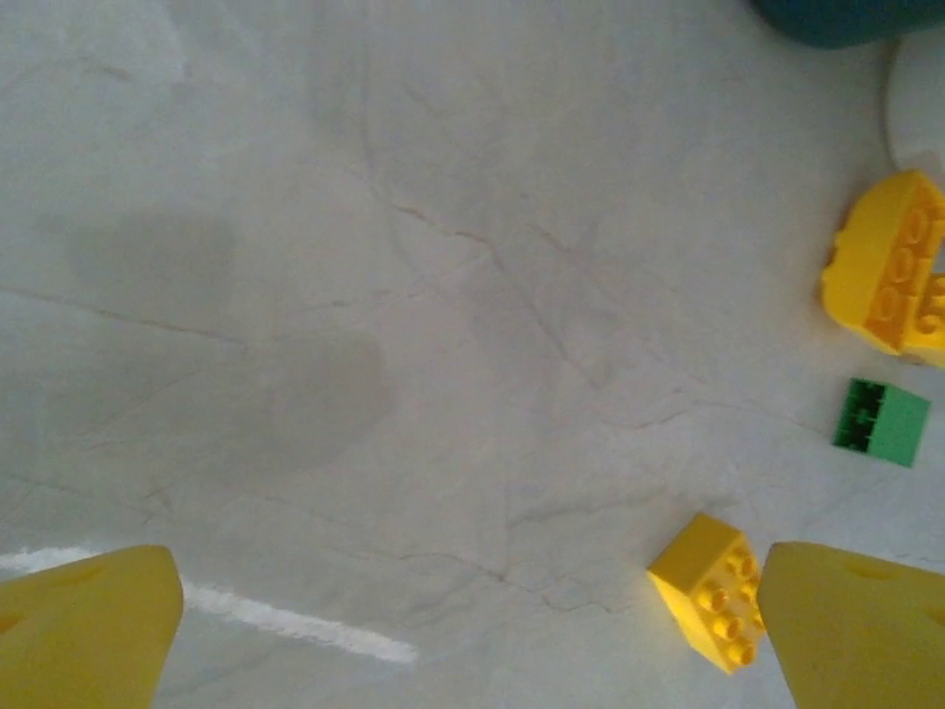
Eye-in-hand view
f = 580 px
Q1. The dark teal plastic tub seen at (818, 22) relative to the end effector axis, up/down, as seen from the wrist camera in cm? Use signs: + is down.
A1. -8.8

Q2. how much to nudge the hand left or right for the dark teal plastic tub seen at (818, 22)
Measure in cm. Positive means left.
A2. -11.2

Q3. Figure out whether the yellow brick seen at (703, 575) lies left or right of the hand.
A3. right

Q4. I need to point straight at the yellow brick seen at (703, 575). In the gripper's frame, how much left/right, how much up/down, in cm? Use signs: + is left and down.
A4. (-8.0, 8.0)

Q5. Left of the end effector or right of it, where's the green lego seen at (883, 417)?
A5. right

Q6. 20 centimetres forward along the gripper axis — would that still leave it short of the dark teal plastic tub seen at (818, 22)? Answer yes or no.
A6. No.

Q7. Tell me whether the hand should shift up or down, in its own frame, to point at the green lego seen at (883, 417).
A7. down

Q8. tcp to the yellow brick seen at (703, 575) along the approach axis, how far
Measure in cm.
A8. 7.5

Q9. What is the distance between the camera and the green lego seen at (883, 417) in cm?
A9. 23.9

